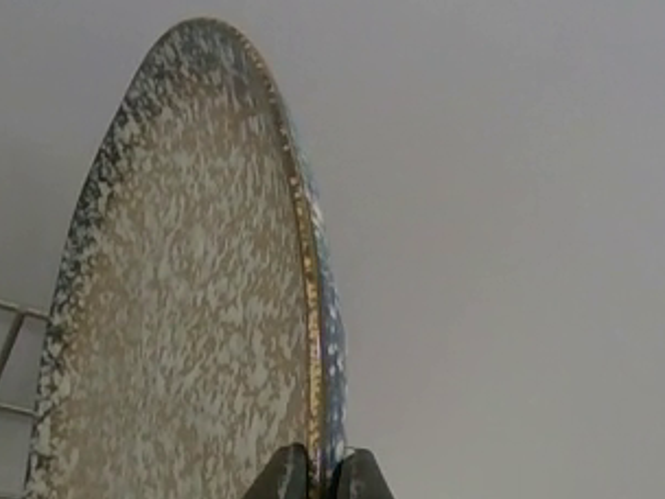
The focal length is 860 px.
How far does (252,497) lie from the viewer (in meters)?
0.112

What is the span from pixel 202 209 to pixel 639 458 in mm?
391

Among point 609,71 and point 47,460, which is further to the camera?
point 609,71

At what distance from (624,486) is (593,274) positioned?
0.194 metres

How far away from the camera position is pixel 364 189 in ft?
1.212

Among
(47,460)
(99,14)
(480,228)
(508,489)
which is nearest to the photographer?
(47,460)

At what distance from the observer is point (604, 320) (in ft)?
1.429

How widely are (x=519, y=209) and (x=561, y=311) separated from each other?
7.3 cm

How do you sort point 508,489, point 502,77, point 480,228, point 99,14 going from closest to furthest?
point 99,14, point 502,77, point 480,228, point 508,489

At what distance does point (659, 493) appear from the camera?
1.785 feet

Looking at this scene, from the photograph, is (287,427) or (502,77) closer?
(287,427)

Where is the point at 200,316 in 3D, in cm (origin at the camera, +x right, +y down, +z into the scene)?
(-3.3, 1.7, 21.6)

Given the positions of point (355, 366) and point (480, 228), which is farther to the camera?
point (355, 366)

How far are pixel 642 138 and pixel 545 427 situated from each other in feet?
0.624

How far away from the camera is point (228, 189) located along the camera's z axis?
216 mm

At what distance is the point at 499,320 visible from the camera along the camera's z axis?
42.8cm

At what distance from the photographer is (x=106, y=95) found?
330 millimetres

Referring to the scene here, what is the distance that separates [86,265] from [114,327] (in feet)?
0.117

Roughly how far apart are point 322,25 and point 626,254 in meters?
0.187

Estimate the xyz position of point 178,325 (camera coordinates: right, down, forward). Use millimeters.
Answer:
(-41, 20, 228)

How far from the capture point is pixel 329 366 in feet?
0.459

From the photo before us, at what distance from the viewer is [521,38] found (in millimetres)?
336

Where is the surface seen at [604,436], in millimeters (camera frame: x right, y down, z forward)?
(163, 111, 497)
